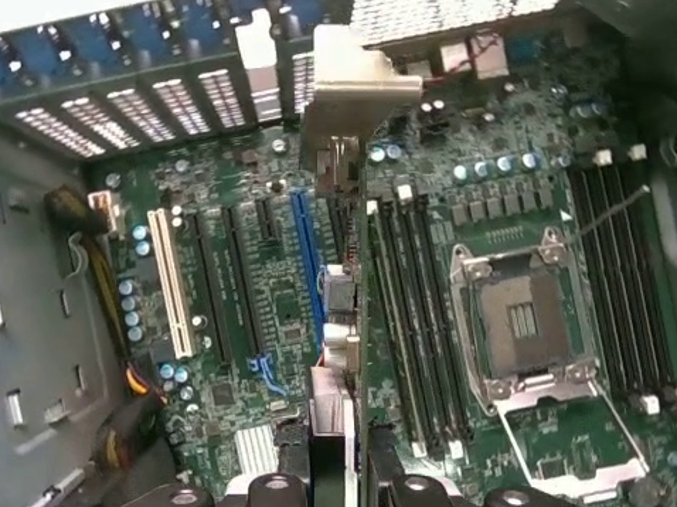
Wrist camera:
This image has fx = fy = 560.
how far away is the surface at (206, 237) from the camera in this shot
Approximately 32.3 cm.
how far away is the thin dark silver-bracketed gpu @ (334, 419) from the camera in this shot
Approximately 13.9 cm.
how far away is the surface at (568, 252) from the camera in this shot
Approximately 34.0 cm.
how far away is the green motherboard @ (258, 286) from the camera in this shot
Approximately 32.8 cm.
how far away is the surface at (9, 302) from the camera in this shot
Approximately 21.5 cm.
how far away is the surface at (173, 88) from the camera in this shot
Approximately 24.5 cm.
